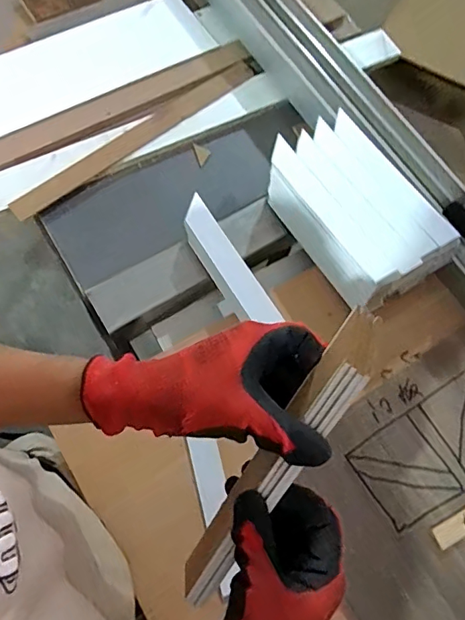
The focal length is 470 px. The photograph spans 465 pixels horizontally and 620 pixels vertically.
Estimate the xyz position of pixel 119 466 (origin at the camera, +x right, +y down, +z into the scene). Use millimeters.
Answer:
(-134, 186, 558)

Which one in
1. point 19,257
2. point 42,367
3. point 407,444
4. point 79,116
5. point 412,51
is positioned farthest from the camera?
point 412,51

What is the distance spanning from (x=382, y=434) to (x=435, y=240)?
250 millimetres

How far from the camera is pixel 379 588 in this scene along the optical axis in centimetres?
51.6

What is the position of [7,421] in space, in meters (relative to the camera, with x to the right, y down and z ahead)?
(-0.170, 0.085, 0.359)

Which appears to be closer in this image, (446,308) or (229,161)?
(446,308)

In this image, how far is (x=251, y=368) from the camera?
12.44 inches

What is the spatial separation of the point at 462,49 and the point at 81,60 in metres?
1.553

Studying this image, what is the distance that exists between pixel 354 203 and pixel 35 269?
1222 millimetres

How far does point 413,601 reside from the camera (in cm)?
50.0

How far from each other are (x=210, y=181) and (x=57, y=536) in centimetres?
55.0

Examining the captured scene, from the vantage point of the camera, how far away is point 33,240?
155.1cm

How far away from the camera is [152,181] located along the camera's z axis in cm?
72.9

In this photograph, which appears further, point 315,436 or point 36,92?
point 36,92

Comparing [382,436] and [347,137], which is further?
[347,137]

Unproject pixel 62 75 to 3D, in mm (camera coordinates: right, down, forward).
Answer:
(-296, -408, 841)

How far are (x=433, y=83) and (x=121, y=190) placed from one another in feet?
5.384

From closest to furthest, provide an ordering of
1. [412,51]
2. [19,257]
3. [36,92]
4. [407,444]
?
[407,444] → [36,92] → [19,257] → [412,51]

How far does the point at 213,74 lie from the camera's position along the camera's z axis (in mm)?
804

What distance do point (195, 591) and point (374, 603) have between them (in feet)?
0.895

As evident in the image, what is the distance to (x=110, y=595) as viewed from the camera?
1.251 feet

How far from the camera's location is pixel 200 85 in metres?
0.795

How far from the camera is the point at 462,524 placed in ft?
1.743
